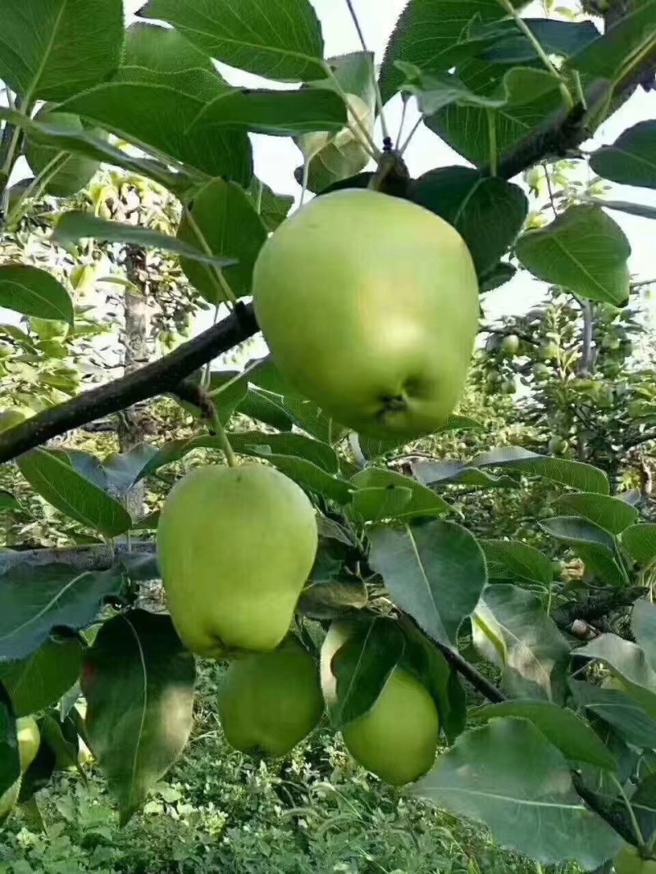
Planning a pinch grasp on the green leaf located at (138,703): how wide is it?
=> 5.2 cm
Planning a pinch grasp on the pear stem located at (223,439): how wide is it?
=> 0.4 cm
Planning a pinch grasp on the large green pear located at (370,310): how wide is it?
=> 8.9 cm
Distance of the green leaf located at (138,703) from the lens?
=> 68.5 cm
Check the length of the pear stem located at (223,439).
=> 2.9 cm
What's the physical length of the green leaf located at (138,703)?
=> 10.6 cm
